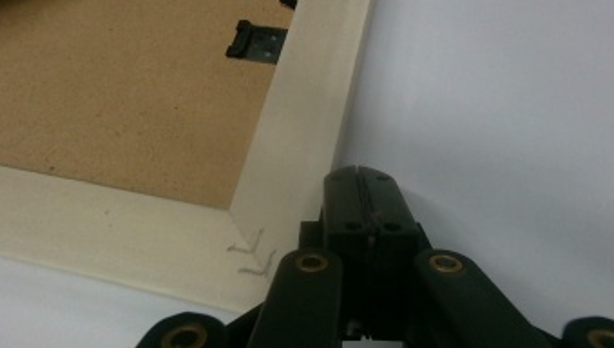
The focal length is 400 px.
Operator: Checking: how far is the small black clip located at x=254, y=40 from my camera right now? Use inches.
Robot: 5.8 in
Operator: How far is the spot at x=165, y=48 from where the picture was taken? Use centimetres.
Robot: 15.5 cm
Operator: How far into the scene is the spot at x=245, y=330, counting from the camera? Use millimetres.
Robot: 63 mm
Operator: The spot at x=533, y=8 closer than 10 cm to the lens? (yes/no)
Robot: no
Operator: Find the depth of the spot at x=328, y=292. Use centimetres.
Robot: 6.2 cm
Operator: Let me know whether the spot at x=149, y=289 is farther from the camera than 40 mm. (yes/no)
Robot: yes
